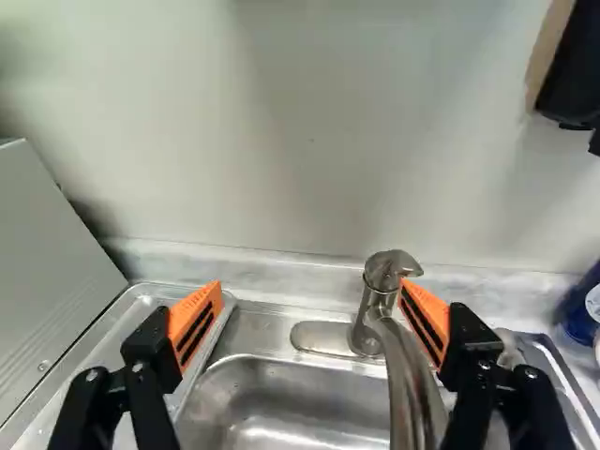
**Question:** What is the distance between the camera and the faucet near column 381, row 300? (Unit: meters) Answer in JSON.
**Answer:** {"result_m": 0.280}

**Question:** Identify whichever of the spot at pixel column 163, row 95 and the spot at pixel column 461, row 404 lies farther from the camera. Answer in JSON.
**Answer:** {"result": "spot at pixel column 163, row 95"}

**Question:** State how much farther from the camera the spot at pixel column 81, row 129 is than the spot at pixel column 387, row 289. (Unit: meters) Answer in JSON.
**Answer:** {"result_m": 0.064}

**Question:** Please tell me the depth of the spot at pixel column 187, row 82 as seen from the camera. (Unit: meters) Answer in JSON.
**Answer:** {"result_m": 0.274}

